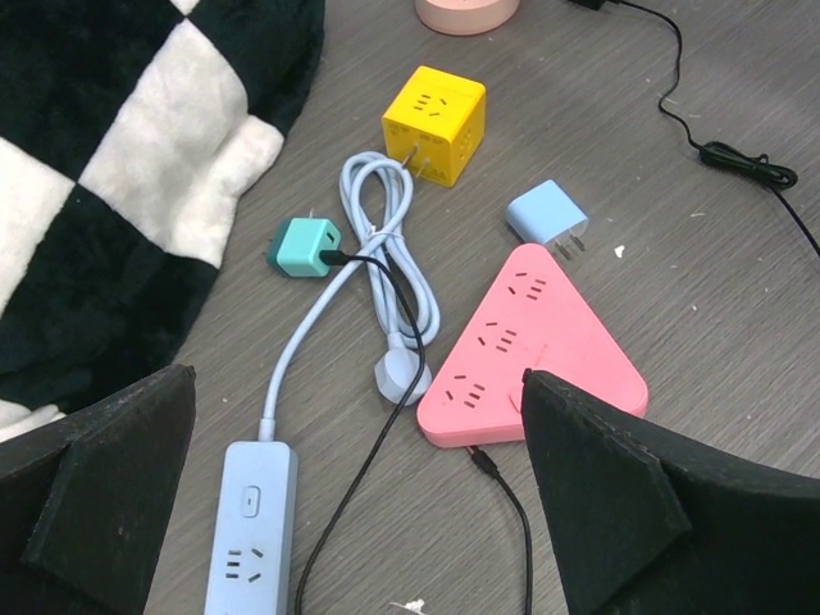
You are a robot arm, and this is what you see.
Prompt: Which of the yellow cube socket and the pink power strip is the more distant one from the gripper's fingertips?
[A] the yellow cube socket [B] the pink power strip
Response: [A]

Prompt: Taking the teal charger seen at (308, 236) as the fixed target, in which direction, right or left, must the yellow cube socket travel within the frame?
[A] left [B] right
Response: [A]

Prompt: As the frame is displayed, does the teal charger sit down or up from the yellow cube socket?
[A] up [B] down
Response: [B]

